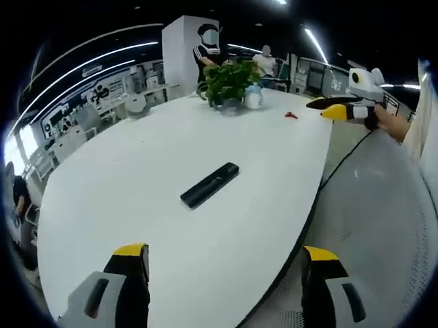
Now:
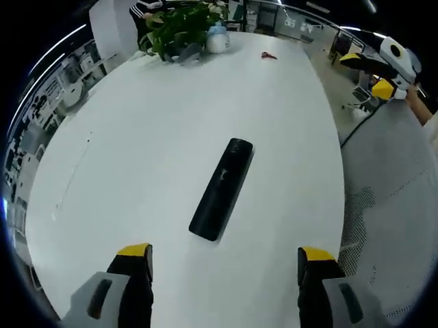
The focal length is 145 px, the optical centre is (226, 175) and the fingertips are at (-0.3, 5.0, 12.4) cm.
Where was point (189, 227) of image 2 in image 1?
[180, 196]
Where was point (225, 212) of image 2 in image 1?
[206, 196]
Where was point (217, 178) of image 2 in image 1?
[212, 179]
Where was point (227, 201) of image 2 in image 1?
[210, 190]
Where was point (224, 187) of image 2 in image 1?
[214, 185]
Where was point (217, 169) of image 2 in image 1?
[213, 174]
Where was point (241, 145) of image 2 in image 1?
[232, 166]
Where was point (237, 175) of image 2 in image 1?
[222, 181]
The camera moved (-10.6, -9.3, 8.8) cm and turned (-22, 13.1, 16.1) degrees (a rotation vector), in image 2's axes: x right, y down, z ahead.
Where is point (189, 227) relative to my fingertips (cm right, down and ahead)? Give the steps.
In image 1: (180, 196)
Lens distortion: small
Without the rotation = (180, 196) rotated by (22, -13.1, -16.1) degrees = (140, 158)
Disparity in y = 158 - 227 = -69 px
Pixels from centre = 158 - 175 = -17 px
Depth = (focal length * move down - pixels from centre * move ahead) / disparity = (145 * (-9.3) - (-17) * 8.8) / (-69) = (-1348.5 - (-149.6)) / (-69) = -1198.9 / (-69) = 17.4 cm
Right of the camera: about -4.9 cm
Down from the camera: about 6.7 cm
From the fingertips = (right, down, depth) - fingertips = (-4.9, 6.7, 17.4) - (-0.3, 5.0, 12.4) = (-4.6, 1.7, 5.0) cm
Would the fingertips close on that exact spot? no
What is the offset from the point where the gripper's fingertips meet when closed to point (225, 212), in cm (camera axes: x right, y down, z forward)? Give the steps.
In image 1: (206, 196)
Lens distortion: small
Without the rotation = (206, 196) rotated by (22, -13.1, -16.1) degrees = (169, 150)
Disparity in y = 150 - 212 = -62 px
Pixels from centre = 150 - 175 = -25 px
Depth = (focal length * move down - pixels from centre * move ahead) / disparity = (145 * (-9.3) - (-25) * 8.8) / (-62) = (-1348.5 - (-220)) / (-62) = -1128.5 / (-62) = 18.2 cm
Right of the camera = (x - centre x) * depth / focal length = (225 - 226) * 18.2 / 145 = -0.1 cm
Down from the camera = (y - centre y) * depth / focal length = (212 - 175) * 18.2 / 145 = 4.6 cm
From the fingertips = (right, down, depth) - fingertips = (-0.1, 4.6, 18.2) - (-0.3, 5.0, 12.4) = (0.2, -0.4, 5.8) cm
Would the fingertips close on that exact spot? no
